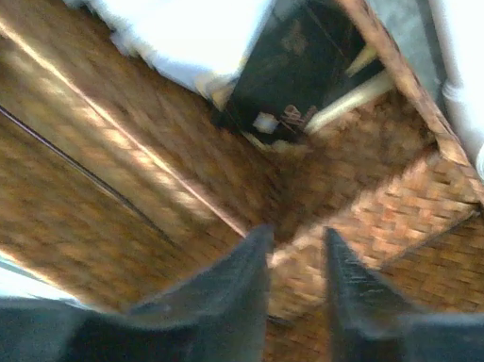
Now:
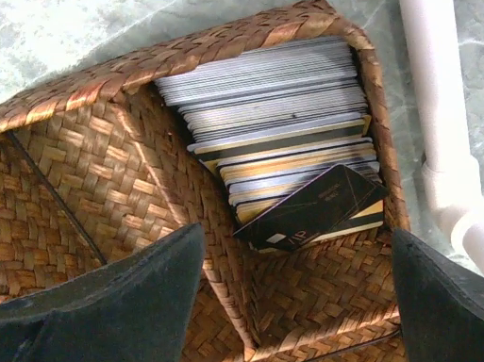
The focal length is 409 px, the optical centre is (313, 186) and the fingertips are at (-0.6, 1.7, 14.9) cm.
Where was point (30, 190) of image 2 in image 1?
[29, 147]
